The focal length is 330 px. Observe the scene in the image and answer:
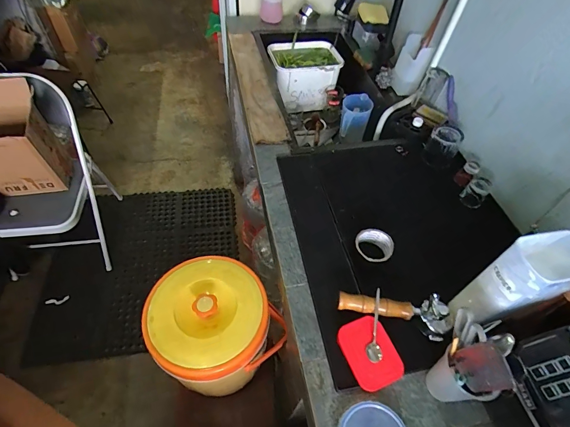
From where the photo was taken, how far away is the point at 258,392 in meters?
1.235

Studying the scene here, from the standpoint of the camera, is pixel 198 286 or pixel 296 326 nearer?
pixel 296 326

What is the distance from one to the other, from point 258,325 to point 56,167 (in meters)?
1.135

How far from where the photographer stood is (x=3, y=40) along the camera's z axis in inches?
77.46

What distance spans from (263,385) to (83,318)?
86.7cm

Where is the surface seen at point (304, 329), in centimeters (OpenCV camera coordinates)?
(3.7, 22.4, 64.5)

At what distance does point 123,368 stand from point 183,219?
778 millimetres

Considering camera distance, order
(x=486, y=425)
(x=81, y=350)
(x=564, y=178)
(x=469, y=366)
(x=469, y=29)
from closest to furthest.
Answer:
(x=469, y=366)
(x=486, y=425)
(x=564, y=178)
(x=469, y=29)
(x=81, y=350)

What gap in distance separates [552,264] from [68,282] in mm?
1757

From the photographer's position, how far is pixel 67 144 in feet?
5.508

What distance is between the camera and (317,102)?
136.0 cm

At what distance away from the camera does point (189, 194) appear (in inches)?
76.93

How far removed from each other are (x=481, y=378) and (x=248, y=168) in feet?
4.456

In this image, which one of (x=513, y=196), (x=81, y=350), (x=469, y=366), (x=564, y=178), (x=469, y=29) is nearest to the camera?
(x=469, y=366)

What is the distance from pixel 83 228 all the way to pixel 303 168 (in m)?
1.177

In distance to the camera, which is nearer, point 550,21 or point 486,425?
point 486,425

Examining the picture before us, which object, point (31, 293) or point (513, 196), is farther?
point (31, 293)

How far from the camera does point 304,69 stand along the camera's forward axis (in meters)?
1.242

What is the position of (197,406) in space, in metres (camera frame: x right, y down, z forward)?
(-0.338, 0.751, 1.294)

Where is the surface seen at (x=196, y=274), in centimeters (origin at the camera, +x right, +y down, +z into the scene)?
(-22.9, 15.7, 85.9)

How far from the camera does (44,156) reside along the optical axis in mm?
1281

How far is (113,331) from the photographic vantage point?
4.791 ft

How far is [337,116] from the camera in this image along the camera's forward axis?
4.352 feet
